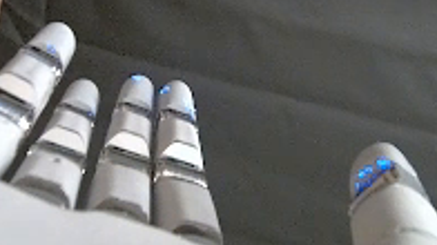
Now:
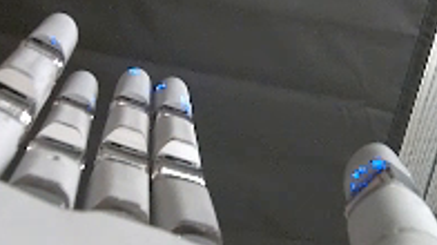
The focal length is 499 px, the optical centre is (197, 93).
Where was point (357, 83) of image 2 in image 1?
out of view
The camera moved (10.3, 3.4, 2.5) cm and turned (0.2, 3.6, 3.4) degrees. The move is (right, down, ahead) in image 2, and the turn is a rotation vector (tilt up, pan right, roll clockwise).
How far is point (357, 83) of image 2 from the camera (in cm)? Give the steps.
In image 1: out of view, so can't triangulate
Depth ~ 80.5 cm
